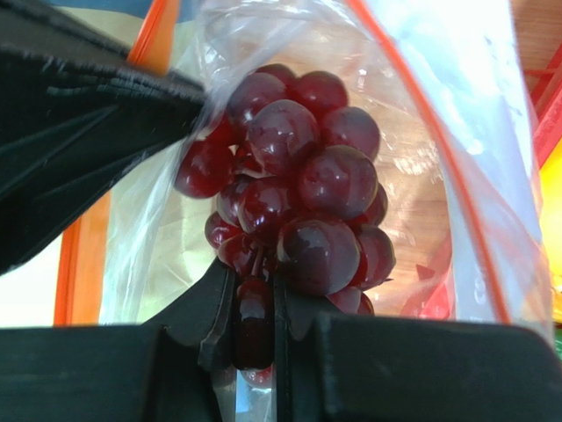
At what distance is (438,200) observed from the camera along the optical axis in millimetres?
188

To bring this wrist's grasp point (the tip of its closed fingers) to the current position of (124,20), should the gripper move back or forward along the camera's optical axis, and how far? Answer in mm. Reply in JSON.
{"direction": "forward", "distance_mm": 36}

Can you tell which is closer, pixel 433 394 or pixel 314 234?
pixel 433 394

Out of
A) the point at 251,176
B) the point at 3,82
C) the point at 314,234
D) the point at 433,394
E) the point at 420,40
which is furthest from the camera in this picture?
the point at 420,40

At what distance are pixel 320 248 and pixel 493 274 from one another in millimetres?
81

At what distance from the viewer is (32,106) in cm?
7.4

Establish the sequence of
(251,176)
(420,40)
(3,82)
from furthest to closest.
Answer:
(420,40), (251,176), (3,82)

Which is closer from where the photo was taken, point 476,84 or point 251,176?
point 251,176

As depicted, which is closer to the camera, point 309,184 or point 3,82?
point 3,82

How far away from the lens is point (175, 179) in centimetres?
12.2

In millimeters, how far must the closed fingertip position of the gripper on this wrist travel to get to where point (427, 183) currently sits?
91

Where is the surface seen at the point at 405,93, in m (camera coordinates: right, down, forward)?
(0.049, -0.046, 0.152)

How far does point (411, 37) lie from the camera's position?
14.0 centimetres

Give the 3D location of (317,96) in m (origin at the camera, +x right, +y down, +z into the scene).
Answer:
(0.011, -0.035, 0.116)

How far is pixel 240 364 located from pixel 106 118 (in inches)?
2.75

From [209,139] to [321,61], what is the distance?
5.6 centimetres

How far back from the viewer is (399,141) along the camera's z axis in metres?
0.168

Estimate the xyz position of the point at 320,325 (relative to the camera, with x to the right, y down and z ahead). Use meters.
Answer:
(0.004, 0.011, 0.038)

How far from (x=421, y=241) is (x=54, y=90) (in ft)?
0.580

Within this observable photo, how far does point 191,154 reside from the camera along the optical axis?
11.9cm

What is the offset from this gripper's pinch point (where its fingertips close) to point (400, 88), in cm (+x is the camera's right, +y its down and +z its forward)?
(5.8, -6.5, 0.2)

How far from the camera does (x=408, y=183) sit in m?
0.182

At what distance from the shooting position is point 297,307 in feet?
0.287

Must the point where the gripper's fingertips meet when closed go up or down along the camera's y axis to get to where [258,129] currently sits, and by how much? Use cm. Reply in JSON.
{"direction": "up", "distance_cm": 3.9}

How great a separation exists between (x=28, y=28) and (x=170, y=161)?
57 millimetres

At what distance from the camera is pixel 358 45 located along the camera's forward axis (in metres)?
0.143

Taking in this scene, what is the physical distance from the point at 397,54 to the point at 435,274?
0.391 ft
